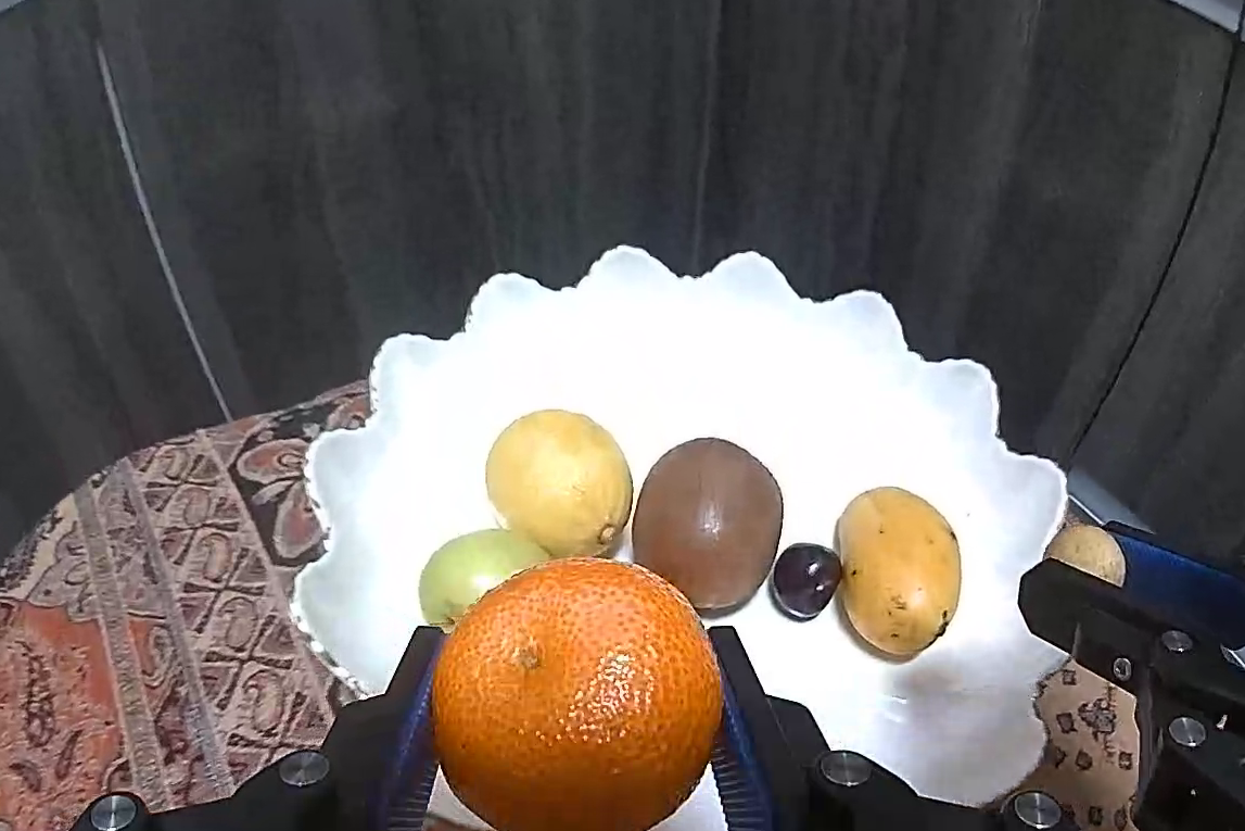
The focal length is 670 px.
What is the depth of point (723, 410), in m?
0.313
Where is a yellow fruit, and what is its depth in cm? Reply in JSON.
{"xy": [559, 482], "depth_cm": 23.6}
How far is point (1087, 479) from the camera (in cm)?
36.2
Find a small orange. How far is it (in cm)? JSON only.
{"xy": [577, 683], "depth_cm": 8.6}
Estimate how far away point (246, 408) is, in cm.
43.8
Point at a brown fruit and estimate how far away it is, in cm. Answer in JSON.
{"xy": [710, 512], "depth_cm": 22.8}
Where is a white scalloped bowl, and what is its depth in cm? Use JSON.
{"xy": [825, 389], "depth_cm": 29.9}
